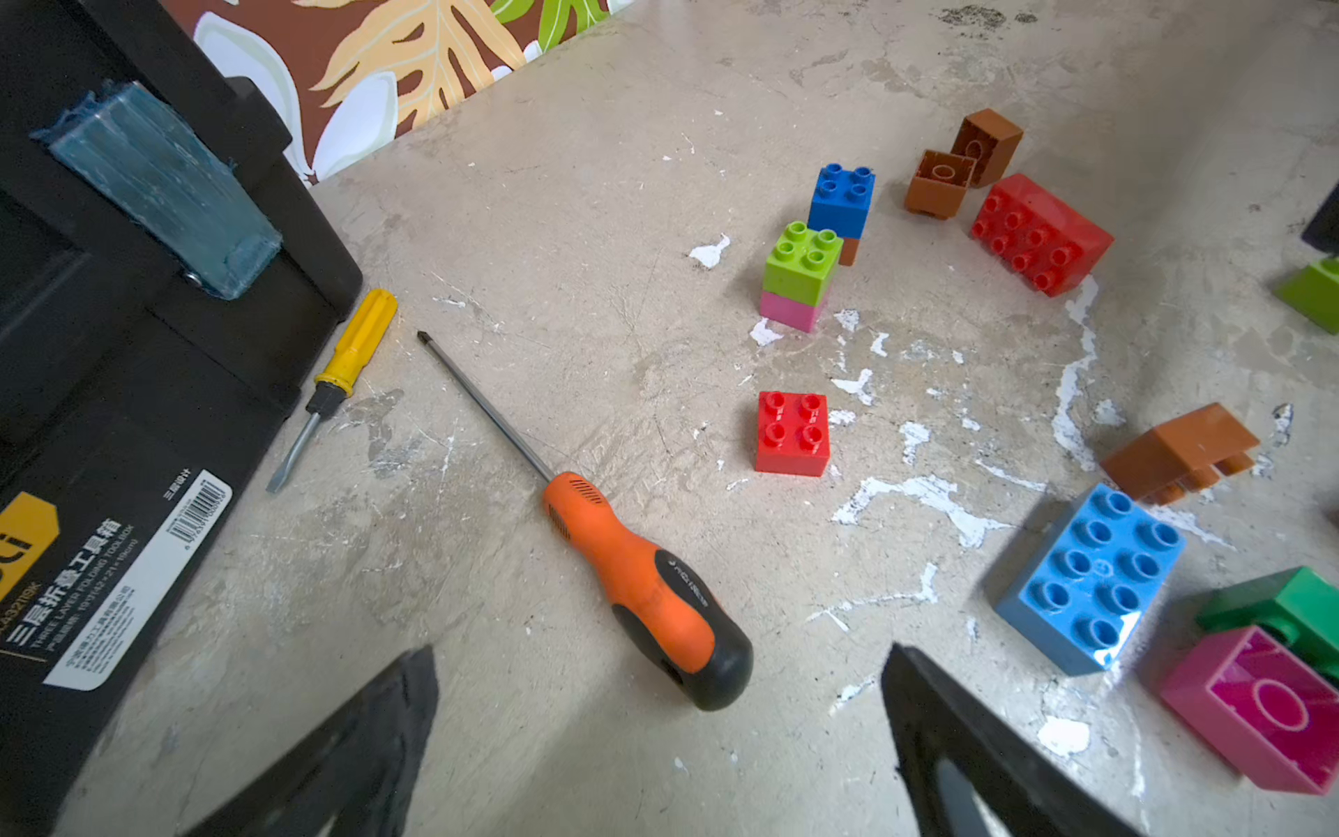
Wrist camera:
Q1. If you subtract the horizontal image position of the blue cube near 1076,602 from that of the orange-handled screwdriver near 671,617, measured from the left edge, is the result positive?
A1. no

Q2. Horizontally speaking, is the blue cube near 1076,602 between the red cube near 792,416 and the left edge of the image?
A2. no

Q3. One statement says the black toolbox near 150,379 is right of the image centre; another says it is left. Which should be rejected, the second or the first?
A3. the first

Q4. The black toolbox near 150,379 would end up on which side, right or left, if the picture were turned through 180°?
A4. right

